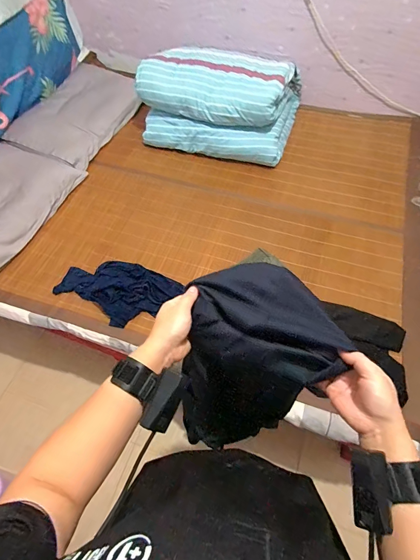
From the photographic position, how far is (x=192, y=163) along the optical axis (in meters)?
1.428

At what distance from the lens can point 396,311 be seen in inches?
43.01

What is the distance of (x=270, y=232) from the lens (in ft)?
4.061

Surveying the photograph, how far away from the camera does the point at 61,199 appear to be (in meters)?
1.321

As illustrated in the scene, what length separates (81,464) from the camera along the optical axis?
1.103ft

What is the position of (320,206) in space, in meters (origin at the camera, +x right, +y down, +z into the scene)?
(0.439, -0.293, 1.267)

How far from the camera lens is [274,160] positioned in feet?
4.638

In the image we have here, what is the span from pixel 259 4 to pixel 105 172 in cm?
100.9

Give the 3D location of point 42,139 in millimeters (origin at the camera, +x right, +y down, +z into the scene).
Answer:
(-769, -648, 1462)

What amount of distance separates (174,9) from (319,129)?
2.933ft

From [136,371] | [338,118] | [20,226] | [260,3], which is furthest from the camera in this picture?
[338,118]

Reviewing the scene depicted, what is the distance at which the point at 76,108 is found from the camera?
1574mm

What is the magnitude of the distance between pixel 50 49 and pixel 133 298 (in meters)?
1.460

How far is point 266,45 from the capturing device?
1.521 metres

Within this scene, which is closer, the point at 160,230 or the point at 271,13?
the point at 160,230

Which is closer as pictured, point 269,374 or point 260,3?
point 269,374

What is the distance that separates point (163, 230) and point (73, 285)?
39.0 cm

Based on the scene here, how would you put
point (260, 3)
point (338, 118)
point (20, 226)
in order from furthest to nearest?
point (338, 118), point (260, 3), point (20, 226)

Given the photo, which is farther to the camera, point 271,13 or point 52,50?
point 52,50

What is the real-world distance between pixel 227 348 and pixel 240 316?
0.047m

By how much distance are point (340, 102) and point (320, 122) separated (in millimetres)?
158

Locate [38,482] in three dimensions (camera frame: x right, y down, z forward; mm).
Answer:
(-170, 201, 315)

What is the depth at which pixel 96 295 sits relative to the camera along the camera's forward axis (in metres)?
1.061
